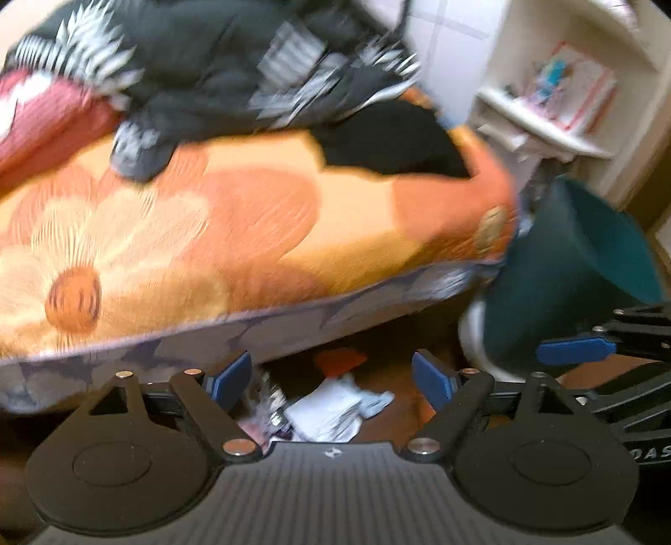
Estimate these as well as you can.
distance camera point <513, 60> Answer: approximately 0.625 meters
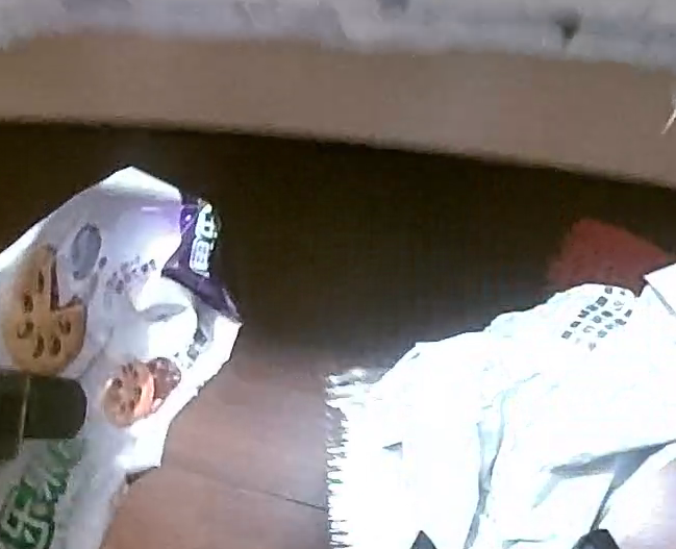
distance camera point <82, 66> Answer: approximately 0.283 meters
